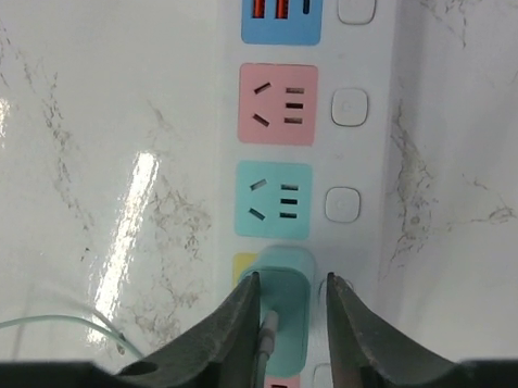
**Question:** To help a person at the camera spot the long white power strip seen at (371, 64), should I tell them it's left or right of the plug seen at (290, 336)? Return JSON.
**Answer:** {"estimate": "right"}

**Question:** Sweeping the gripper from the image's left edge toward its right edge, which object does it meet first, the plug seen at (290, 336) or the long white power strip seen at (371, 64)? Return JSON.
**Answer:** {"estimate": "the plug"}

